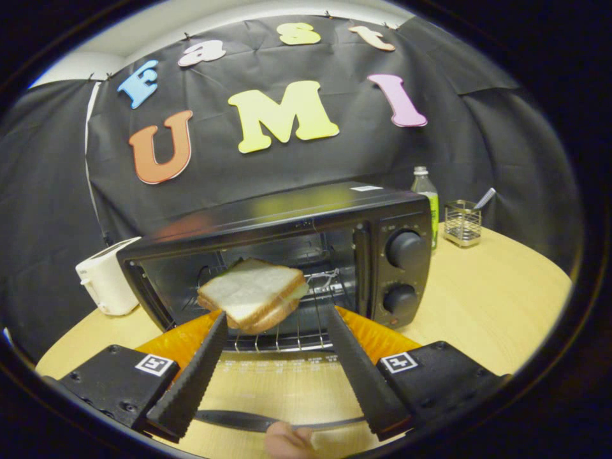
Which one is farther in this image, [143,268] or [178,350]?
[143,268]

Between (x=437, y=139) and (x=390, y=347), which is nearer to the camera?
(x=390, y=347)

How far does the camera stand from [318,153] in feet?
2.119

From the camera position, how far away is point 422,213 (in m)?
0.157

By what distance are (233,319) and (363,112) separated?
0.783 metres

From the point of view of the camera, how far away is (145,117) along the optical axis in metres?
0.532

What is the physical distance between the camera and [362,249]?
0.165m

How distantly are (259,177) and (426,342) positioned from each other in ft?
2.179

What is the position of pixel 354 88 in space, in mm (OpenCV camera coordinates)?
(211, -605, 579)

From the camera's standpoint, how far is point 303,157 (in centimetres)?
64.6

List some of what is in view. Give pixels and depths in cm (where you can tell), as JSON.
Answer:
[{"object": "wire rack", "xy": [278, 341]}, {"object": "dark handle", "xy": [247, 421]}, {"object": "green bottle", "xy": [435, 216]}, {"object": "orange mat", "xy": [375, 335], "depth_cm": 10.2}, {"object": "wire holder", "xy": [463, 223]}, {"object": "black toaster oven", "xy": [311, 217], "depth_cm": 15.1}]

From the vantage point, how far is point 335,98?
59.2 centimetres

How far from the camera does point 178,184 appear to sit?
626 millimetres

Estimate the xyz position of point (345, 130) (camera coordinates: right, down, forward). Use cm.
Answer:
(14.7, -39.2, 62.7)

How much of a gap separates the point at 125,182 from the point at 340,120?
902 millimetres

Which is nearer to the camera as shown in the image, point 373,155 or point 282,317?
point 282,317

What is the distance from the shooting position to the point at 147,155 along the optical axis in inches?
22.83

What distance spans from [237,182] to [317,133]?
0.334m
